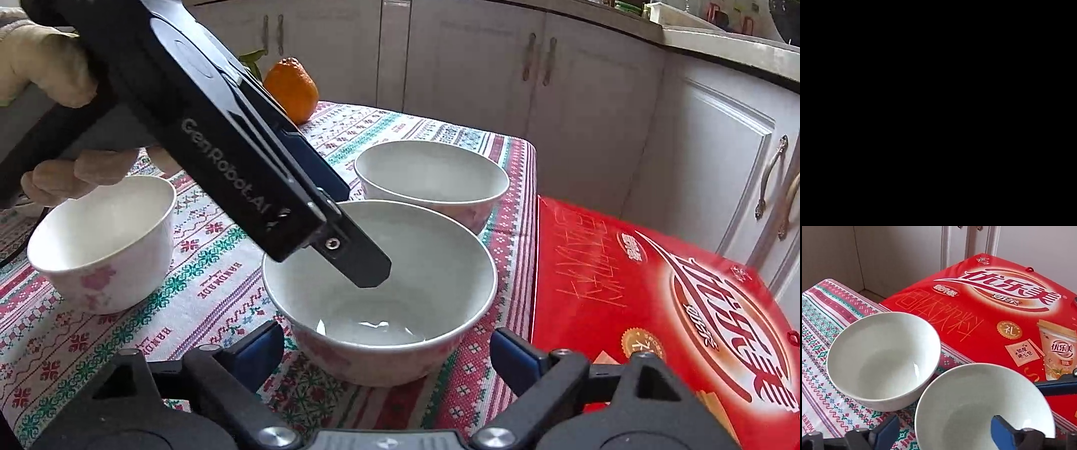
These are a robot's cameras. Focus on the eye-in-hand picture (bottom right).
What's the depth of the red cardboard box at [1007, 317] in this frame?
Approx. 0.341 m

What's the depth of the cabinet doors at [1065, 238] in this frame?
Approx. 0.457 m

Depth to point [833, 350], please.
Approx. 0.198 m

What is the depth value of point [874, 280]?
Approx. 1.088 m

What's the camera depth reading for point [949, 262]?
Approx. 0.732 m

camera to point [955, 413] distance pls
Approx. 0.185 m

